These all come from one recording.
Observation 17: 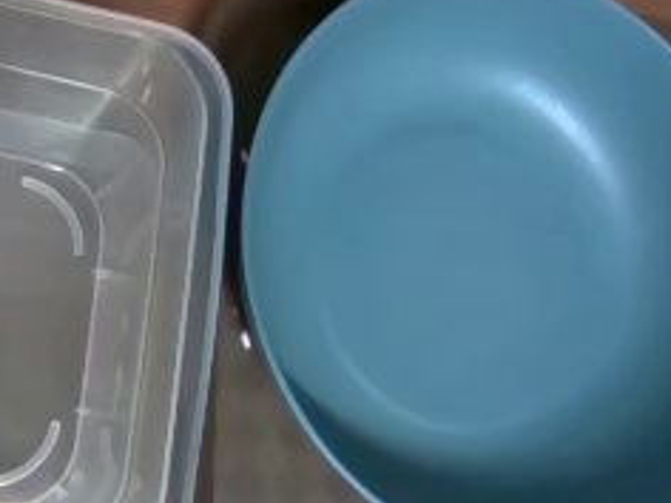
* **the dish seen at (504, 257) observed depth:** 365mm.
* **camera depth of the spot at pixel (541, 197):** 377mm.
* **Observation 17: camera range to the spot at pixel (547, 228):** 375mm.
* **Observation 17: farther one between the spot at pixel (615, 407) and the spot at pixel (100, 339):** The spot at pixel (615, 407).
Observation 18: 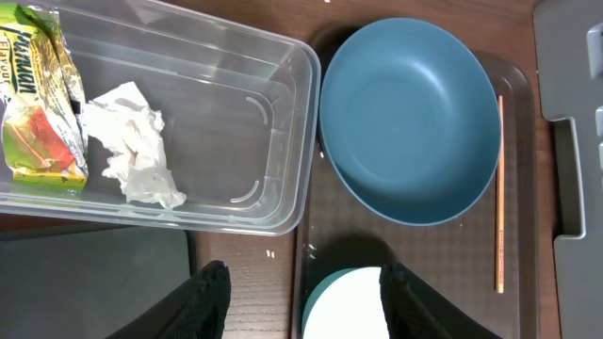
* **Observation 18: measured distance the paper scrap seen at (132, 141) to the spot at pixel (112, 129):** 17mm.
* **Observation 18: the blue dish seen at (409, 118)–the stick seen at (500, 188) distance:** 150mm.
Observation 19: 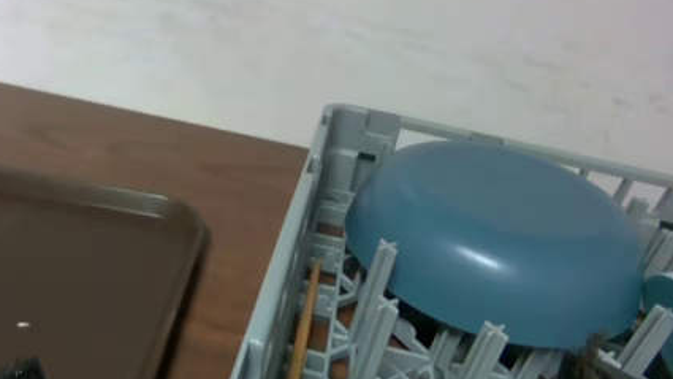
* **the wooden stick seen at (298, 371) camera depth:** 291mm.
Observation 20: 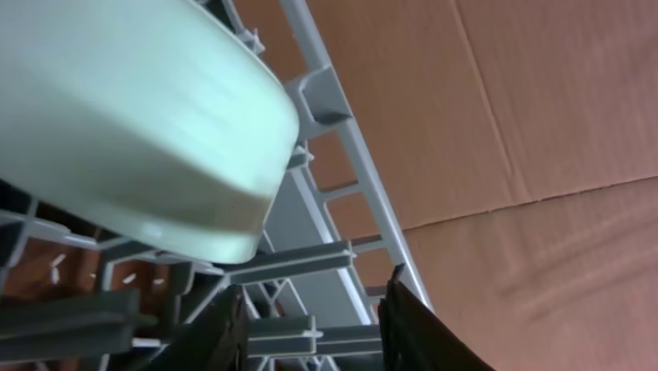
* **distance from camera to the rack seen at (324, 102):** 214mm.
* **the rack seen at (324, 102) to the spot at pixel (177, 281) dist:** 124mm.
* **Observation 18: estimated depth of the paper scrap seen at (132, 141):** 231mm.
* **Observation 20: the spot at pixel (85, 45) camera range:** 72mm.
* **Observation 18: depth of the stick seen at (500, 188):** 372mm.
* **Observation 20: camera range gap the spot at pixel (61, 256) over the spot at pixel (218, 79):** 65mm.
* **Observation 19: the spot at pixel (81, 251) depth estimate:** 366mm.
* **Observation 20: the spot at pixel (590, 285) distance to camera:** 306mm.
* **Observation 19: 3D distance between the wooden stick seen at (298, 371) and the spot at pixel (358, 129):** 259mm.
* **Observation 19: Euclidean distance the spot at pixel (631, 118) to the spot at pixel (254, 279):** 461mm.
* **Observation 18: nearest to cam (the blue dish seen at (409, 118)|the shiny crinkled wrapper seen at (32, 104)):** The shiny crinkled wrapper.
